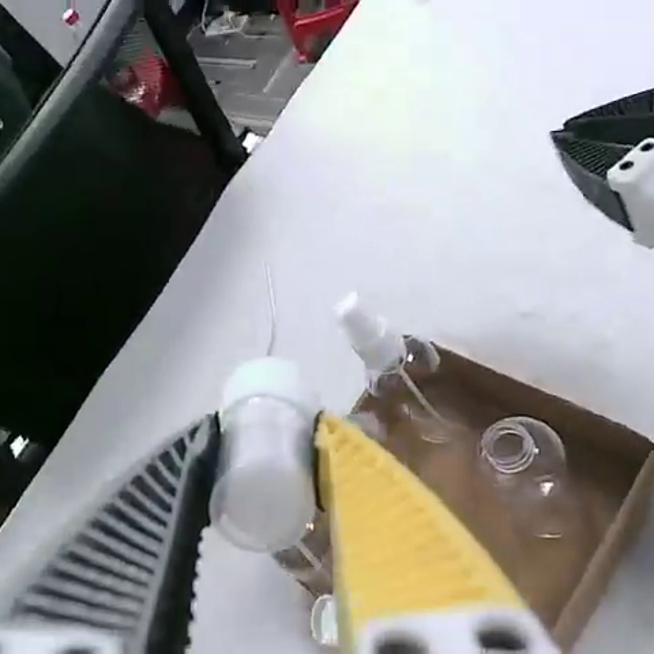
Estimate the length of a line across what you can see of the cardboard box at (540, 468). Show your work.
Physical span ≈ 15.1 cm
Endpoints: (441, 355), (619, 558)
Span in the image = √((619 - 441)² + (558 - 355)²) = 270 px
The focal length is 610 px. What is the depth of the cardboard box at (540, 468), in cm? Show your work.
Depth = focal length × physical span / span in the image = 610 × 15.1 / 270 = 34.1 cm
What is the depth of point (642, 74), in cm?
46.9
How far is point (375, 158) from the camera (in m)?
0.563
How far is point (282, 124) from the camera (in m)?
0.658
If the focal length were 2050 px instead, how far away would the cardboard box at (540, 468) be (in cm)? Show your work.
Depth = focal length × physical span / span in the image = 2050 × 15.1 / 270 = 114.6 cm
